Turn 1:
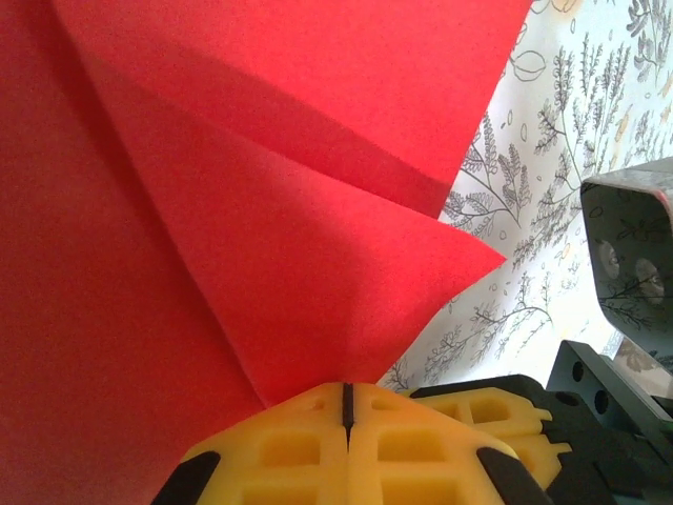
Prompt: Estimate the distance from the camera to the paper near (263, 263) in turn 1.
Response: The picture puts the paper near (263, 263) in turn 1 at a depth of 7.0 centimetres.

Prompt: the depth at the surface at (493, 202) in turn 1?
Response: The surface at (493, 202) in turn 1 lies at roughly 13.6 centimetres from the camera.

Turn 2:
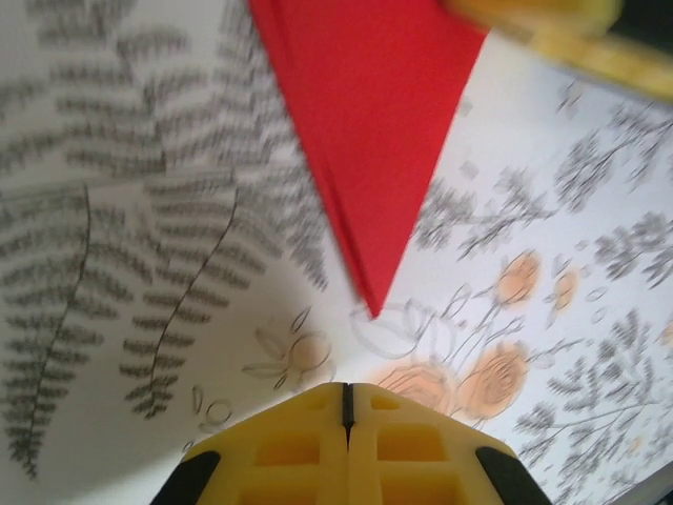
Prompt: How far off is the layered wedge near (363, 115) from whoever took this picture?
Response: Measured from the camera, the layered wedge near (363, 115) is 8.8 centimetres away.

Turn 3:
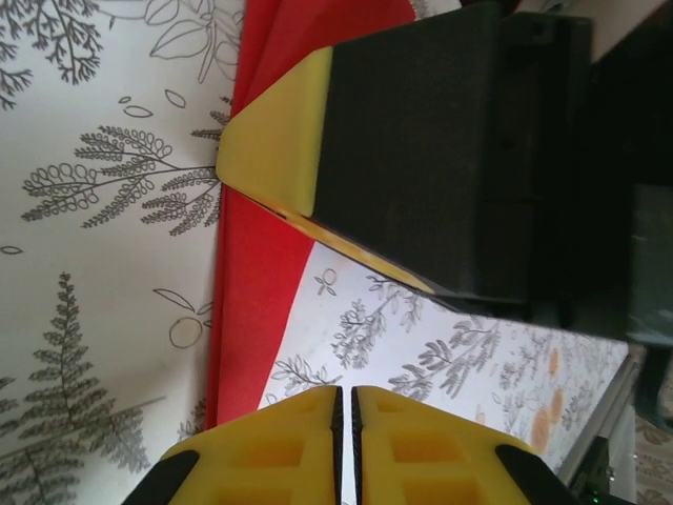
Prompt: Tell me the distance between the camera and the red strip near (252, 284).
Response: From the look of it, the red strip near (252, 284) is 11.7 centimetres from the camera.

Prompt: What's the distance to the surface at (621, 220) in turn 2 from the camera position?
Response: In camera coordinates, the surface at (621, 220) in turn 2 has a depth of 15.0 centimetres.

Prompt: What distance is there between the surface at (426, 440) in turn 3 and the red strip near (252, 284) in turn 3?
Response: Taking depth into account, the surface at (426, 440) in turn 3 and the red strip near (252, 284) in turn 3 are 6.6 centimetres apart.

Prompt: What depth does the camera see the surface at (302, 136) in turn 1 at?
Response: From the look of it, the surface at (302, 136) in turn 1 is 7.1 centimetres from the camera.

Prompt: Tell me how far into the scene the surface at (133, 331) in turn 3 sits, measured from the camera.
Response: Measured from the camera, the surface at (133, 331) in turn 3 is 9.5 centimetres away.

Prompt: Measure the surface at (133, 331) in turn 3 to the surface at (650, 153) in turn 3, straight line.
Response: Measured in 3D, the distance from the surface at (133, 331) in turn 3 to the surface at (650, 153) in turn 3 is 10.7 centimetres.

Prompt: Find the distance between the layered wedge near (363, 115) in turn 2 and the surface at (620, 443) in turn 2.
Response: The direct distance between the layered wedge near (363, 115) in turn 2 and the surface at (620, 443) in turn 2 works out to 22.3 centimetres.

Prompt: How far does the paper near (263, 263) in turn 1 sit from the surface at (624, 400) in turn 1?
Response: The vector from the surface at (624, 400) in turn 1 to the paper near (263, 263) in turn 1 has a length of 10.5 centimetres.

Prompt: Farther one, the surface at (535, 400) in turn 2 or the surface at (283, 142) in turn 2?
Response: Comparing how far the surface at (535, 400) in turn 2 and the surface at (283, 142) in turn 2 are from the camera, the farther is the surface at (535, 400) in turn 2.

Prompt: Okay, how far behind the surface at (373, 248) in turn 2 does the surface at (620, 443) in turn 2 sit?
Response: Relative to the surface at (373, 248) in turn 2, the surface at (620, 443) in turn 2 is further back by 10.9 centimetres.

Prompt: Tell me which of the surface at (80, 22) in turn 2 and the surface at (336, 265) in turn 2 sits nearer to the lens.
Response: Between the surface at (80, 22) in turn 2 and the surface at (336, 265) in turn 2, the one that comes first in depth is the surface at (80, 22) in turn 2.

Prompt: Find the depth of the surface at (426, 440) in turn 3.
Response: The depth at the surface at (426, 440) in turn 3 is 7.0 centimetres.

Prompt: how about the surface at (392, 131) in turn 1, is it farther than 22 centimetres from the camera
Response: No

